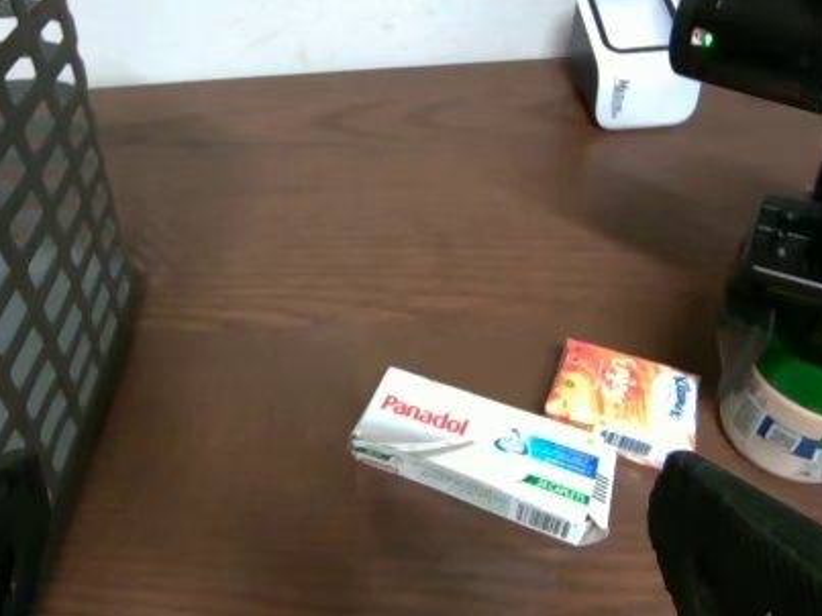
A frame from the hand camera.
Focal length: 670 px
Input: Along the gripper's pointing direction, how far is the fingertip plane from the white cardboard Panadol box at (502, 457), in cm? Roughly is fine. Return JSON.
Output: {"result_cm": 18}
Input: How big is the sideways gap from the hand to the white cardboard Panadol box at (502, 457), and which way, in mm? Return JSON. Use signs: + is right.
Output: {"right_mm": 78}
